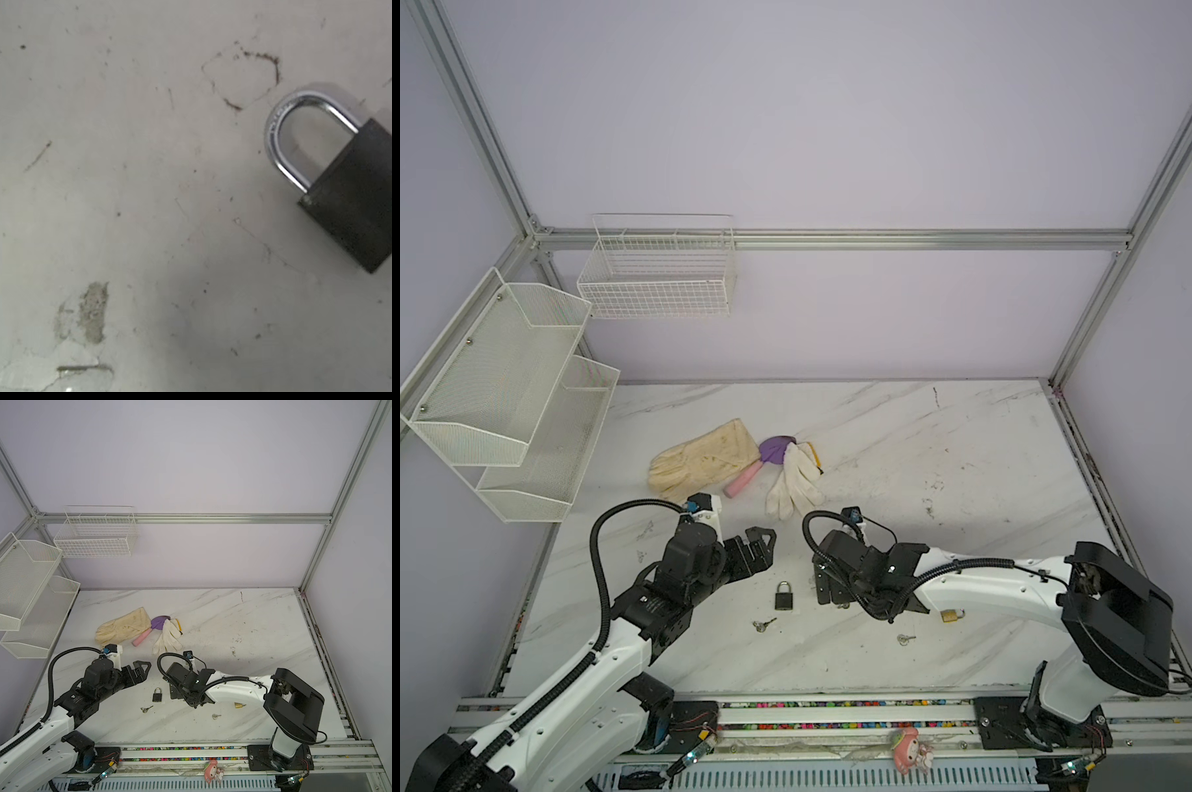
What's the z-distance of the spot at pixel 241,271 from the camera, in centimeters? No need to be exact. Answer in a sentence. Answer: From where the picture was taken, the spot at pixel 241,271 is about 14 cm away.
What's the camera's distance to the spot at pixel 183,139, in centimeters? No need to be exact. Answer in a sentence. Answer: Measured from the camera, the spot at pixel 183,139 is 14 cm away.
For this image, determine the depth of the spot at pixel 382,55. Use centimeters. No need to be exact. Answer in a sentence. Answer: The spot at pixel 382,55 appears at a camera distance of 13 cm.
Give me the depth of the spot at pixel 98,281. Use centimeters. No need to be exact. Answer in a sentence. Answer: From where the picture was taken, the spot at pixel 98,281 is about 15 cm away.
Estimate the distance between the camera and the spot at pixel 250,4. Use centimeters. No need to be exact. Answer in a sentence. Answer: The distance from the camera to the spot at pixel 250,4 is 14 cm.
The spot at pixel 241,271 to the spot at pixel 295,375, how far, in centimeters? No need to be exact. Answer in a sentence. Answer: The actual distance between the spot at pixel 241,271 and the spot at pixel 295,375 is close to 3 cm.
So how far is the spot at pixel 250,4 from the spot at pixel 382,55, in centimeters? No need to be exact. Answer in a sentence. Answer: The actual distance between the spot at pixel 250,4 and the spot at pixel 382,55 is close to 4 cm.
Judging from the image, how far is the spot at pixel 183,139 from the spot at pixel 98,281, in centimeters? No need to be exact. Answer in a sentence. Answer: distance from the spot at pixel 183,139 to the spot at pixel 98,281 is roughly 5 cm
